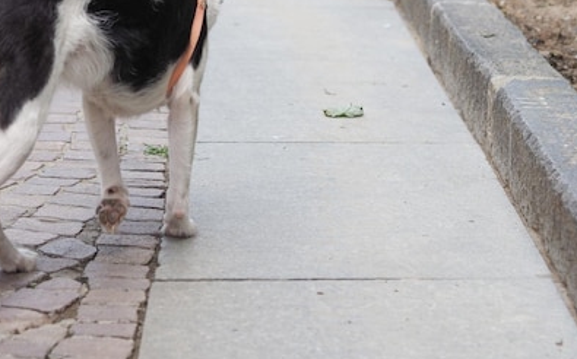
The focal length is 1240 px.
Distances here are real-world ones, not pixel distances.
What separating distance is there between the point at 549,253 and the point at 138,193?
175 centimetres

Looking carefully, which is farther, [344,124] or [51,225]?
[344,124]

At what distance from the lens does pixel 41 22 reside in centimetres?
373

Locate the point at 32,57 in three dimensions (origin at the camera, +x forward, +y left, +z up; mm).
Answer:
(3707, 768, 367)

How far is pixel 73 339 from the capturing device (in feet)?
12.0

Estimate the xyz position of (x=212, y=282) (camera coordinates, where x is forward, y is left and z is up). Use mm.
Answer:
(4142, 255, -345)

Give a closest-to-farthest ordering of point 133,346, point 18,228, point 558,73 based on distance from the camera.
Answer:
point 133,346 < point 18,228 < point 558,73

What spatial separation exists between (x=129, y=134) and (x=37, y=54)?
2170 mm

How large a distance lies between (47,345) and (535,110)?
7.36 feet

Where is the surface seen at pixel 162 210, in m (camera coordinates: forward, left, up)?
(4.92, 0.50, -0.12)

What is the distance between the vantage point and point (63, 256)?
4388 mm

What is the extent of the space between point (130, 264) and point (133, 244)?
0.72 feet

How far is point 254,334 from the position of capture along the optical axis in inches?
146

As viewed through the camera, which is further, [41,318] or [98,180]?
[98,180]

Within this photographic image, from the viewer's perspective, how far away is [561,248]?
4.09 meters

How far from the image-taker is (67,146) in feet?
18.7

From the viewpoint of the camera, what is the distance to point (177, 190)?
14.7 feet

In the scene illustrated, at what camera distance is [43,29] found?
147 inches

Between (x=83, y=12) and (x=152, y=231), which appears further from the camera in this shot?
(x=152, y=231)

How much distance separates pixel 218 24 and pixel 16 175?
3.10 meters

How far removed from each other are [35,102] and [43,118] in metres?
0.08

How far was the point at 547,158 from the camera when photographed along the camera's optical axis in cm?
436

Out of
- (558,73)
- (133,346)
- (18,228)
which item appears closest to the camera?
(133,346)
